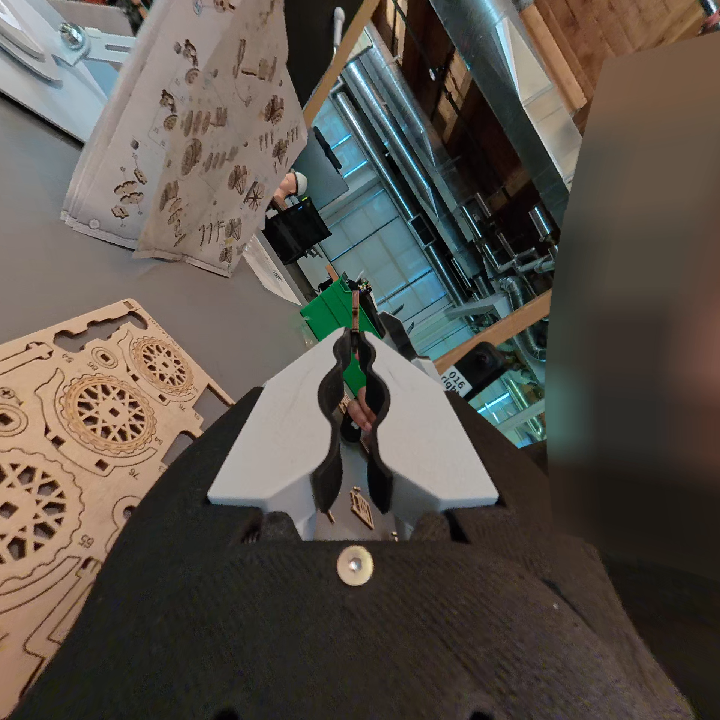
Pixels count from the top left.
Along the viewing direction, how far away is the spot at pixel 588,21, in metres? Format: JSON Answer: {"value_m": 2.316}
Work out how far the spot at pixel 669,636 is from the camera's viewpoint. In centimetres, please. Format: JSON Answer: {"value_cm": 20.9}
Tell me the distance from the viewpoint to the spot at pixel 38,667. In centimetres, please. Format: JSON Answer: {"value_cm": 6.4}
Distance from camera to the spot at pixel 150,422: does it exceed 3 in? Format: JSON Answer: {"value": true}
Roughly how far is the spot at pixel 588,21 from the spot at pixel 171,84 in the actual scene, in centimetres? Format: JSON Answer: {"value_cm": 375.6}
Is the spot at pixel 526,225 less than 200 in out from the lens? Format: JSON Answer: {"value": true}
